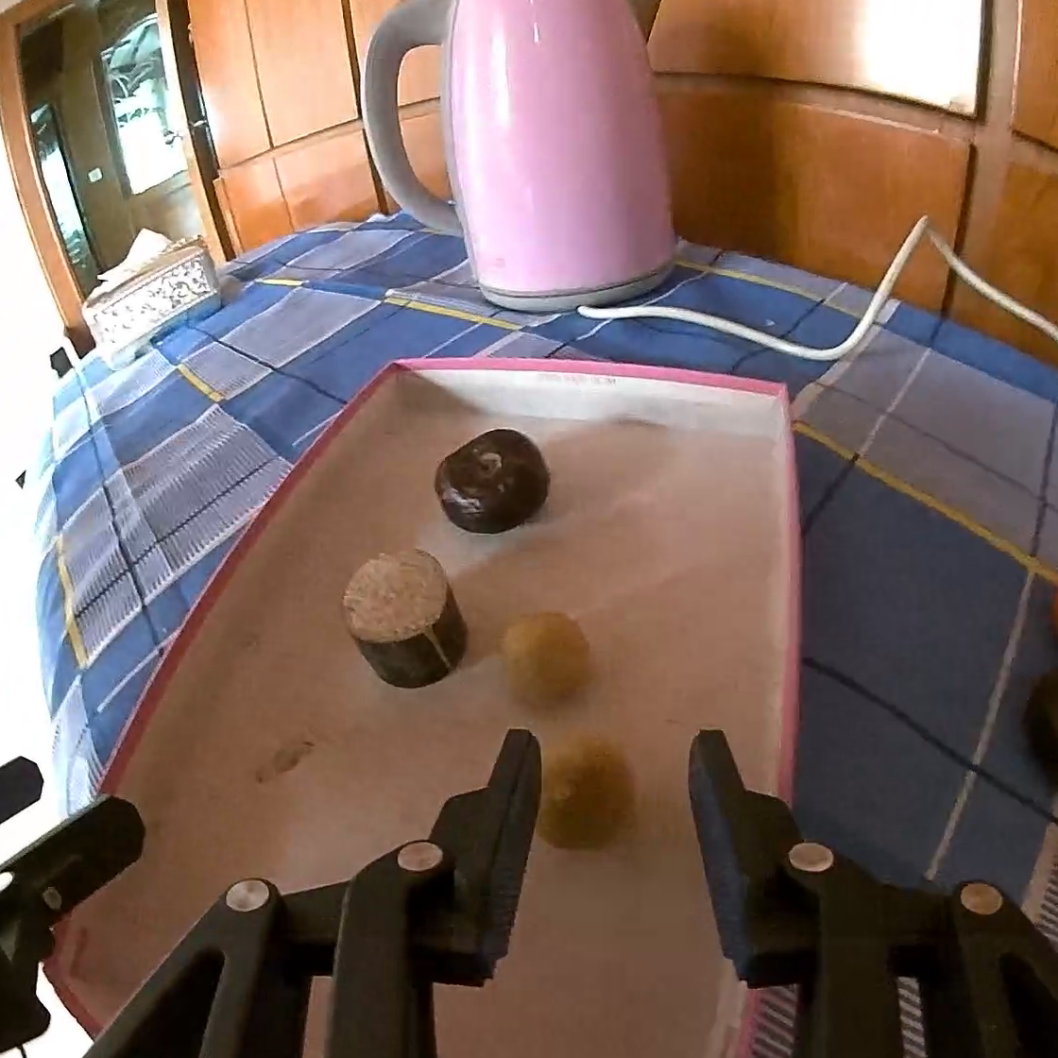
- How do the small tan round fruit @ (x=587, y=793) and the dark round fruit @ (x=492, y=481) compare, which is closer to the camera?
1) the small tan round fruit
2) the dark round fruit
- 1)
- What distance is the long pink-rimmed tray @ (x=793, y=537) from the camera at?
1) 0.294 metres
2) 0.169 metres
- 2)
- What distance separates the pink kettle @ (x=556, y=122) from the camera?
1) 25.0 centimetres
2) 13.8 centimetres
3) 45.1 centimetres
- 1)
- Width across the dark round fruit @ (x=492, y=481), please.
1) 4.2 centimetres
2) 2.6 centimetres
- 1)
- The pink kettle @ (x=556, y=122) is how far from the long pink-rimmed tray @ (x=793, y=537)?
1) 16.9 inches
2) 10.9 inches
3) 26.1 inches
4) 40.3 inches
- 2)
